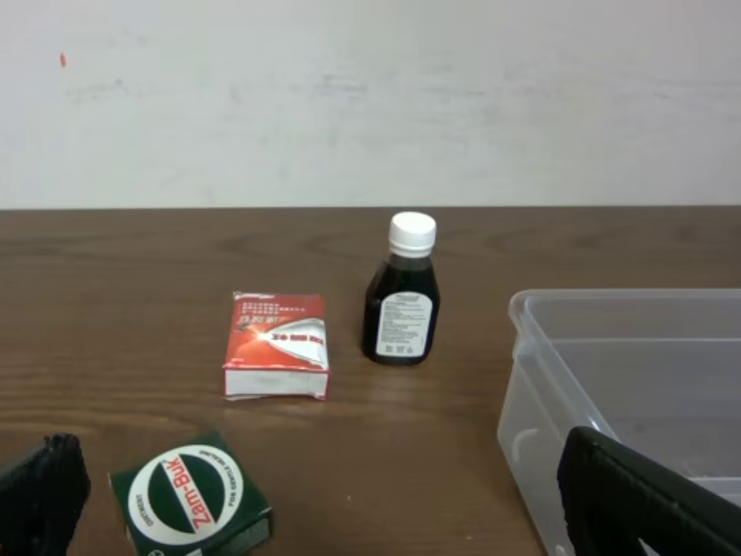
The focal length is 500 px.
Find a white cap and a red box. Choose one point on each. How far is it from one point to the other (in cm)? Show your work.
White cap: pixel (411, 224), depth ≈ 32.7 cm
Red box: pixel (278, 339), depth ≈ 34.4 cm
Difference in the image plane ≈ 11.6 cm
Depth difference = 34.4 - 32.7 = 1.7 cm
Distance = sqrt(difference in the image plane^2 + depth difference^2) = sqrt(11.6^2 + 1.7^2) = 11.7 cm
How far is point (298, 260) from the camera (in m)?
0.51
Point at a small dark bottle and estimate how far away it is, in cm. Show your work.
Pixel: (402, 294)
Edges: (369, 285), (438, 292)
Span in the image = sqrt((438 - 369)^2 + (292 - 285)^2) = 69 px
Physical span ≈ 4.8 cm
Distance from the camera = focal length * physical span / span in the image = 500 * 4.8 / 69 = 34.8 cm
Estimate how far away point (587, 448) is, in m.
0.08
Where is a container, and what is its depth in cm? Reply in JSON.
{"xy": [658, 365], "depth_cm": 29.6}
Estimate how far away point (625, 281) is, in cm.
49.0
